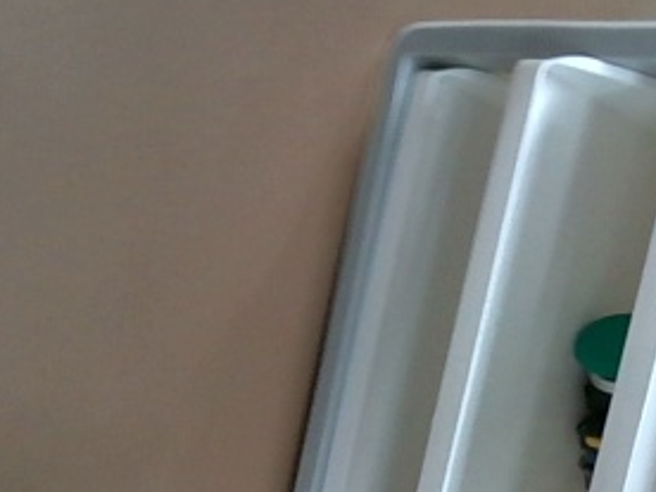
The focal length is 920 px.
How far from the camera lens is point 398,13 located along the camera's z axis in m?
0.386

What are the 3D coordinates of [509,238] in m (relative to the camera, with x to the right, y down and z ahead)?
(0.062, -0.003, 0.312)

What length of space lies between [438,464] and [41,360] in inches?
5.29

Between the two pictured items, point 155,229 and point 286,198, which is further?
point 286,198

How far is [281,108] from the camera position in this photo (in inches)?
14.12

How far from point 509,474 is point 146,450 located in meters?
0.134

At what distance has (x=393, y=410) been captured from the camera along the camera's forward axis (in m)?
0.381

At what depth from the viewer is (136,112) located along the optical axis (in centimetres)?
32.3

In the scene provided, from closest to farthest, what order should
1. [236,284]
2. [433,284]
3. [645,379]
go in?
[645,379], [236,284], [433,284]

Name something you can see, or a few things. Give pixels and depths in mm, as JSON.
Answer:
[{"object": "green button", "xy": [600, 345], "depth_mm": 348}]

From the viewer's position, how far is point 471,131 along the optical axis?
0.374 metres

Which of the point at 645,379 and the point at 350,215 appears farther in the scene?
the point at 350,215

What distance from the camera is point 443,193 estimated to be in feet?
1.237

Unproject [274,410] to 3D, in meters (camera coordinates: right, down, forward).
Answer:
(-0.021, 0.067, 0.379)

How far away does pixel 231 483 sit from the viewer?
1.219ft

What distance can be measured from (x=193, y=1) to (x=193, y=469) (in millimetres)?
169

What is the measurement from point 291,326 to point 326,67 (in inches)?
4.00

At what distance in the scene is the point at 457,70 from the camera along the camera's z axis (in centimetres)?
36.6
